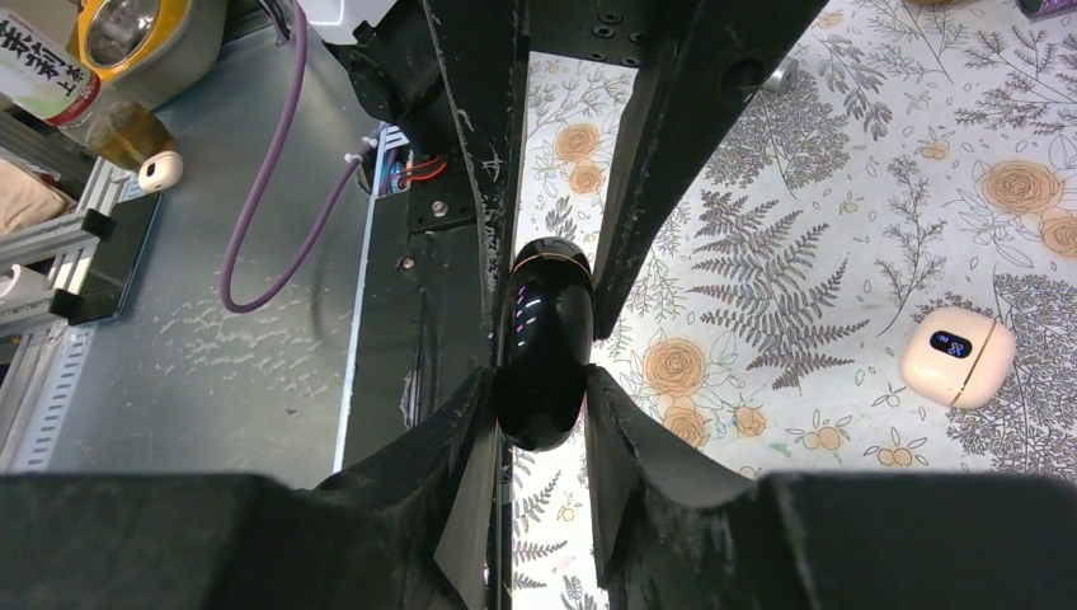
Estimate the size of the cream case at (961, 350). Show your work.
Real span ≈ 5.2 cm
Endpoints: (937, 400), (980, 315)
Apparent span = √((980 - 937)² + (400 - 315)²) = 95 px
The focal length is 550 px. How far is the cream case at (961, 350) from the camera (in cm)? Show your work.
Depth = focal length × real span / apparent span = 550 × 5.2 / 95 = 30.1 cm
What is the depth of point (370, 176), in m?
0.534
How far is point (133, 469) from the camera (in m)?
0.481
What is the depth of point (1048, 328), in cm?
30.1
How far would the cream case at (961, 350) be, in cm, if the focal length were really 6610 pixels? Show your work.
Depth = focal length × real span / apparent span = 6610 × 5.2 / 95 = 361.8 cm
